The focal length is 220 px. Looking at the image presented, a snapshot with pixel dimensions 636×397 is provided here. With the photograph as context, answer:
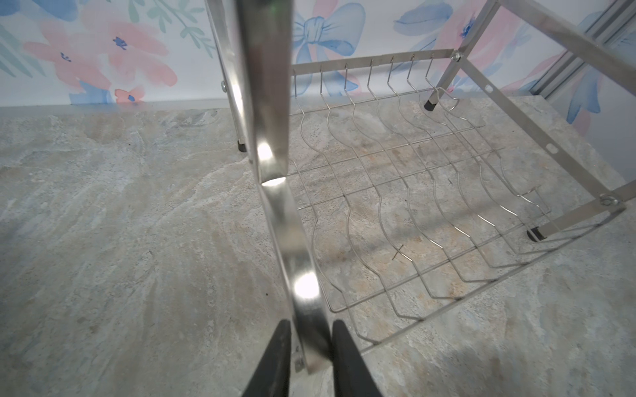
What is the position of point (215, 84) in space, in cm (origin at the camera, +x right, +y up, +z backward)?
(-14.6, 16.6, -33.3)

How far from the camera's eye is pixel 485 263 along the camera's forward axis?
9.97 inches

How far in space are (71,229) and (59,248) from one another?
18 mm

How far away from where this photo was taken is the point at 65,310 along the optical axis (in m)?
0.185

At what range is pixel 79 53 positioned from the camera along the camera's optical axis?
0.269 meters

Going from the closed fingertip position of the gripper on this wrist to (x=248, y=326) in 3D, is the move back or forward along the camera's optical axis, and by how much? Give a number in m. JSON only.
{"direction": "forward", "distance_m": 0.102}

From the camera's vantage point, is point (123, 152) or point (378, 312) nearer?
point (378, 312)

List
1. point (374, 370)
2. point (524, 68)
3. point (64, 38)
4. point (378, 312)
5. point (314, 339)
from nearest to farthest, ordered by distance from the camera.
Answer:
point (314, 339) < point (374, 370) < point (378, 312) < point (64, 38) < point (524, 68)

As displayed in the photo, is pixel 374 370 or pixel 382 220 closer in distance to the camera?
pixel 374 370

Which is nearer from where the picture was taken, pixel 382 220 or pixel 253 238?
pixel 253 238

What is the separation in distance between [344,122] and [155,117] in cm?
25.9

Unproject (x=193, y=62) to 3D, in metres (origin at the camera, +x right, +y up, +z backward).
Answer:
(-0.163, 0.180, -0.304)

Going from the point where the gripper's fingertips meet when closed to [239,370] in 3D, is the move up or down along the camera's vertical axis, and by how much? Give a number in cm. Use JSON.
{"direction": "down", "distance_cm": 7.6}

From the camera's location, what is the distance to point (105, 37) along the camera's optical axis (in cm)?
26.4

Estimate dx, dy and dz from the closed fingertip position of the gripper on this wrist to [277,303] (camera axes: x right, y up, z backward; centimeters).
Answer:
(-3.3, -3.7, -11.3)

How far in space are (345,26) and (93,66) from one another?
1.089ft

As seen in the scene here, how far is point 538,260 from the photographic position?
0.848 feet

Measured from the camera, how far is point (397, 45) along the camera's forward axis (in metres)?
0.347

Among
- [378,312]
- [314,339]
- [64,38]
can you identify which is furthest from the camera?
[64,38]

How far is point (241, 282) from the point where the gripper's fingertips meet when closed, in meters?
0.138

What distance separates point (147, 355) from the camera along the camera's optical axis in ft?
0.585

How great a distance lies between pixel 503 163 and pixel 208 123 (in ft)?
1.426

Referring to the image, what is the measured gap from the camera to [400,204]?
27.7 cm

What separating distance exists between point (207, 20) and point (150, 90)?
12.8 centimetres

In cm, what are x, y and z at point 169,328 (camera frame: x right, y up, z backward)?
(-12.2, -10.0, -18.9)

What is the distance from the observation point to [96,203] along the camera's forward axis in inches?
9.10

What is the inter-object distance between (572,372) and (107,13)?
0.589m
